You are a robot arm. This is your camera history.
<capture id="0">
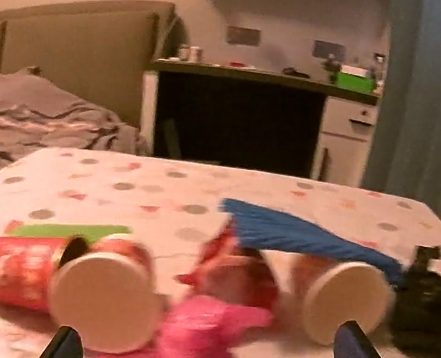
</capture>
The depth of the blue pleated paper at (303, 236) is 0.261 meters.
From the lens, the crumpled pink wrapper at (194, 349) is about 0.188 meters away.
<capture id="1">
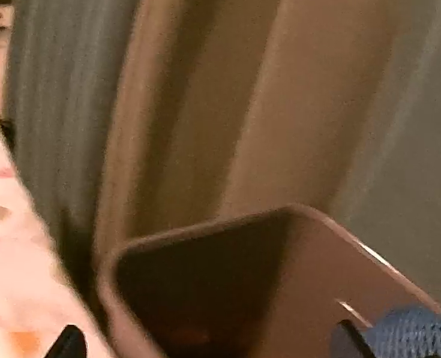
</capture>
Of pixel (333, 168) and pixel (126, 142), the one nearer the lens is pixel (333, 168).
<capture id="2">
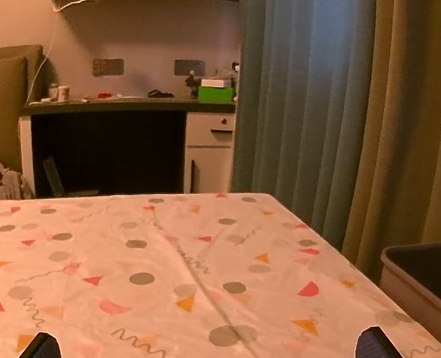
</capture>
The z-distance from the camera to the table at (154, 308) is 0.383 meters.
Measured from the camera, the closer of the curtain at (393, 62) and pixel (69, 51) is the curtain at (393, 62).
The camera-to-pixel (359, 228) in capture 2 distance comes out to 0.725 meters.
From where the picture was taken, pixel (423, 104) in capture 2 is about 0.598 meters away.
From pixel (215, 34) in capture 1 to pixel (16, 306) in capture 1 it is 0.300 meters.
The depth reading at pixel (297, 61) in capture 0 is 1.881 meters.
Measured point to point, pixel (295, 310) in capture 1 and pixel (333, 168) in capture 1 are 0.150 meters apart.
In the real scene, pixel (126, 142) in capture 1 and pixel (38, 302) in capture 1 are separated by 0.221 meters, point to point.
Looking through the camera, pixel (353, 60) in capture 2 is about 0.717 meters away.
